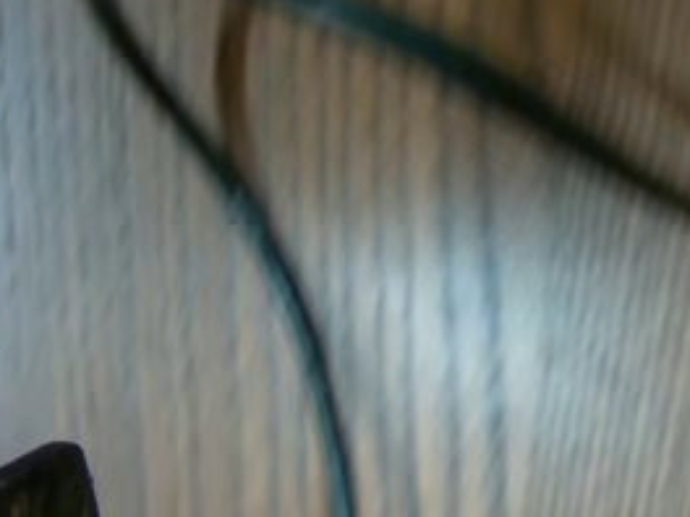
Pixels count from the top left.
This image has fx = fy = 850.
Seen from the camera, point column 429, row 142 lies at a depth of 6.7 inches.
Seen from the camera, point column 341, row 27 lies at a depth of 6.4 inches.
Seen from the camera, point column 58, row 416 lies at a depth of 7.4 inches.
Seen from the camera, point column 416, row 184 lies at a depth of 6.8 inches.
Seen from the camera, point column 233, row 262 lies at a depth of 7.0 inches.
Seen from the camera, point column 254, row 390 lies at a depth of 7.4 inches.
